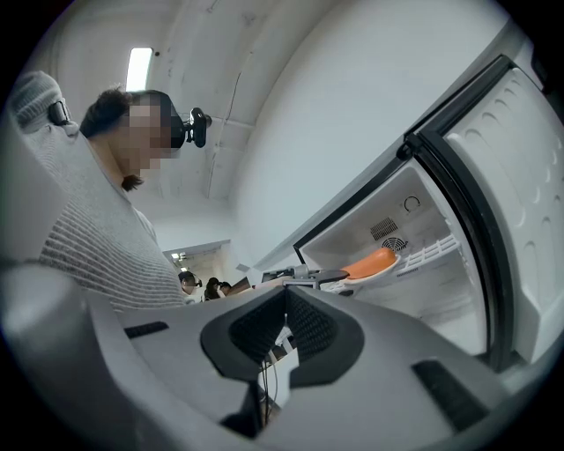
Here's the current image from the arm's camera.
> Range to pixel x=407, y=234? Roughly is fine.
32 cm
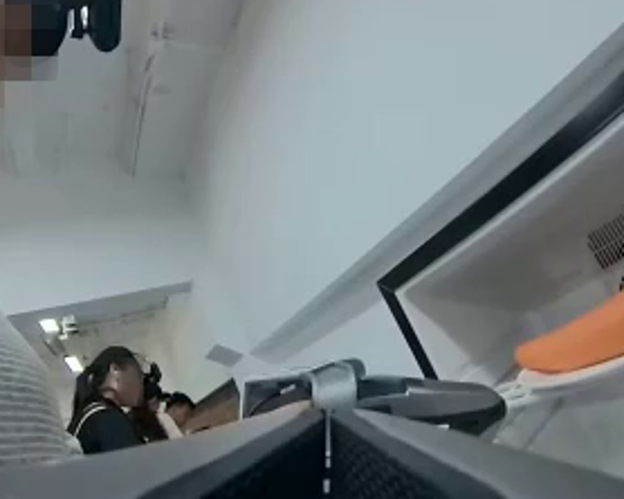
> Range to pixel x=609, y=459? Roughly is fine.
34 cm
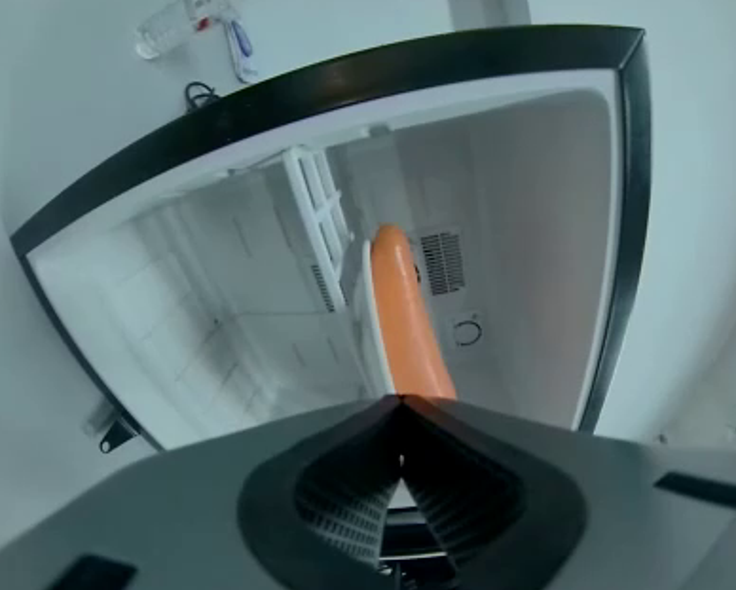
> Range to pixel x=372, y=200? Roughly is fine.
33 cm
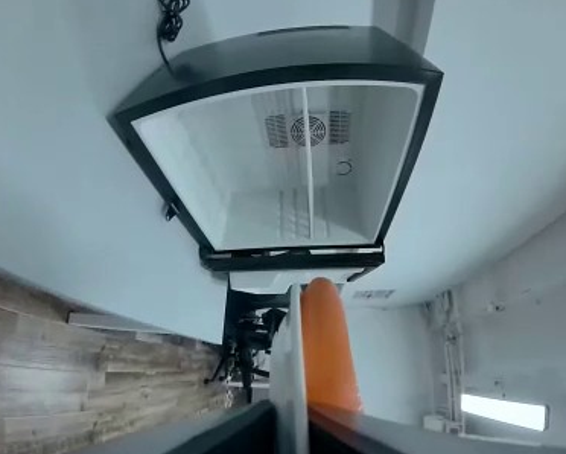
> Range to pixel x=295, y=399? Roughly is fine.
8 cm
